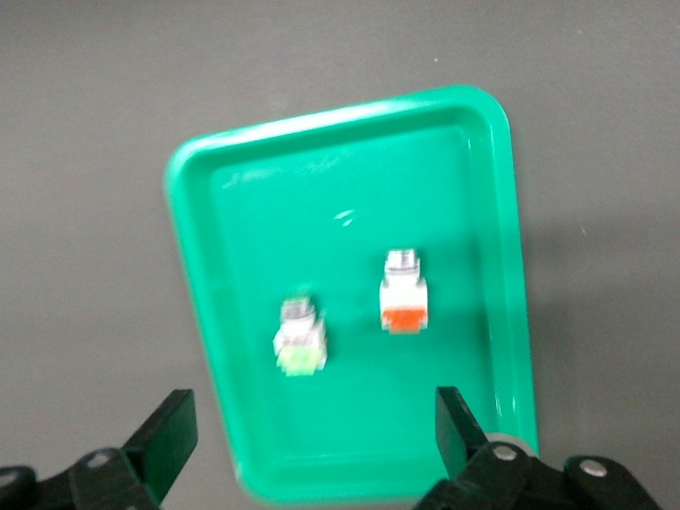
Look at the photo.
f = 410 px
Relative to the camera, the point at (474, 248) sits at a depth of 33.6 cm.
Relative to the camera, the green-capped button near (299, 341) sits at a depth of 34.2 cm.
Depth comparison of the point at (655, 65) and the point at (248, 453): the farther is the point at (248, 453).
